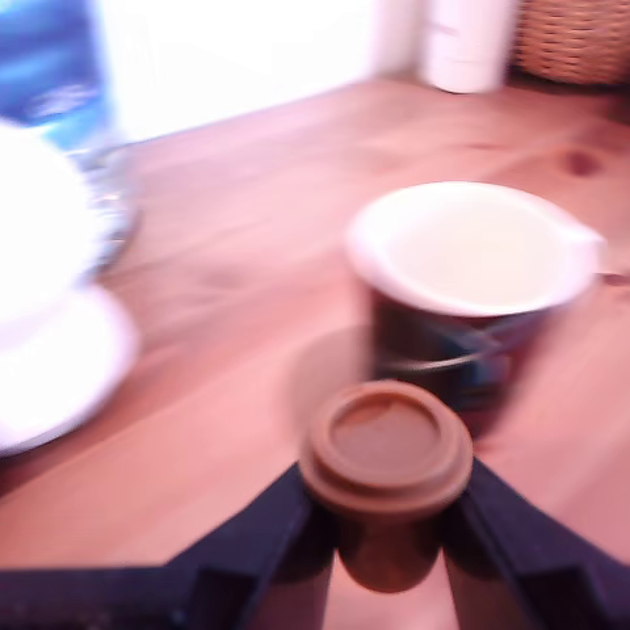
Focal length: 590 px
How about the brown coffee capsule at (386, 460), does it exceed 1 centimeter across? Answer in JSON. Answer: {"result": true}
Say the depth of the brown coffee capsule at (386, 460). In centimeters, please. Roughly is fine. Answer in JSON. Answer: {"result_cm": 10}
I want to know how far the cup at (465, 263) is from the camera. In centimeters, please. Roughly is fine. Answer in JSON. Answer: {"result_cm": 25}
